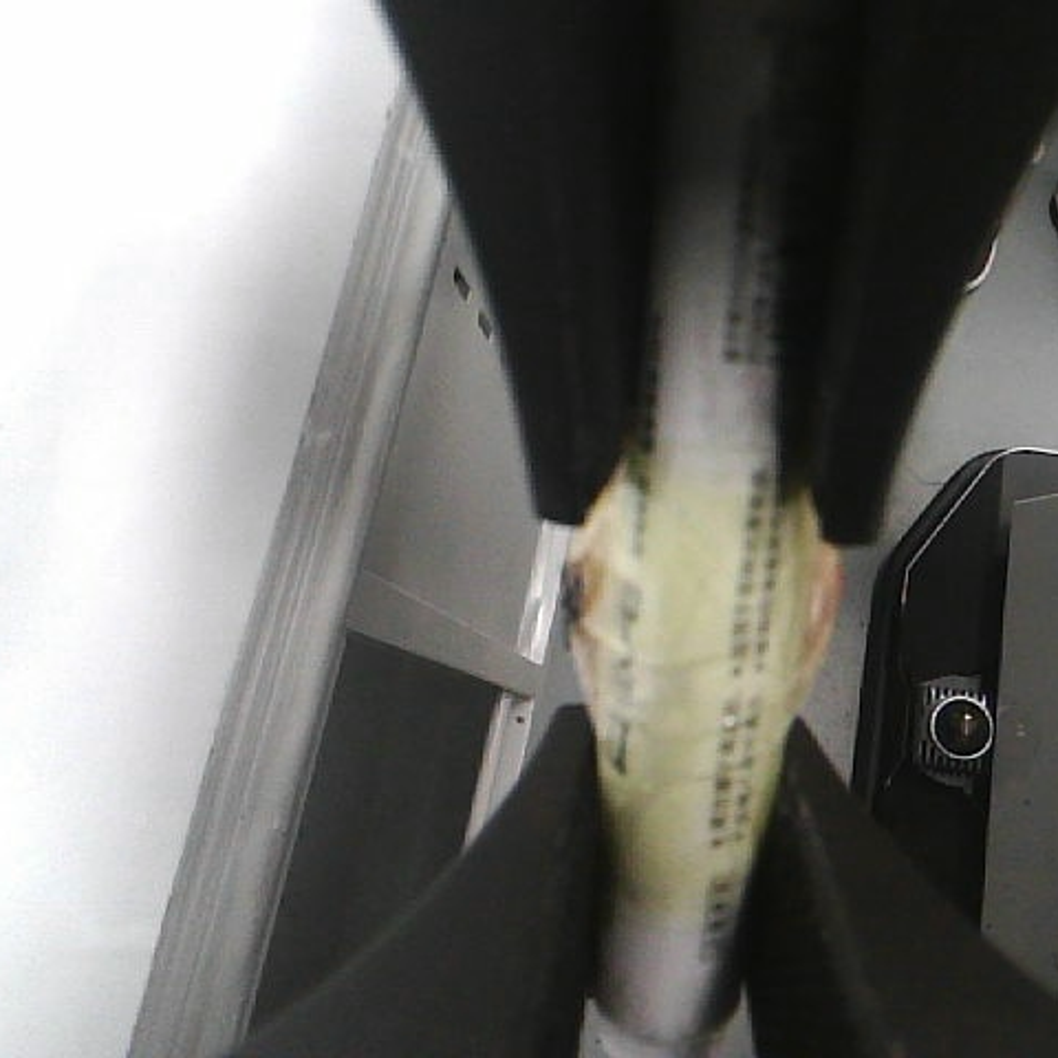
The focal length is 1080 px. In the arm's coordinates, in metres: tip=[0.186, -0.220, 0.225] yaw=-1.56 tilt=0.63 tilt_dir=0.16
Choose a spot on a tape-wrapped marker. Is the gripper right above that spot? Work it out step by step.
Tape-wrapped marker: at (702, 728)
Spot straight below the gripper: (678, 794)
Gap right in the picture ≈ 0.003 m
Gap up in the picture ≈ 0.006 m
Picture right, in the arm's axes = (cos(yaw), sin(yaw)) = (cos(-1.56), sin(-1.56)) = (0.011, -1.000)
Picture up, in the arm's axes = (-sin(yaw), cos(yaw)) = (1.000, 0.011)
Move = gap right × picture right + gap up × picture up = 0.003 × (0.011, -1.000) + 0.006 × (1.000, 0.011) = (0.006, -0.003) m
Goal = tip + move = (0.186, -0.220) + (0.006, -0.003) = (0.192, -0.223) m
Length of the move = √(0.006² + (-0.003)²) = 0.007 m
Lined up (within 0.02 m)? 0.007 < 0.02, so yes
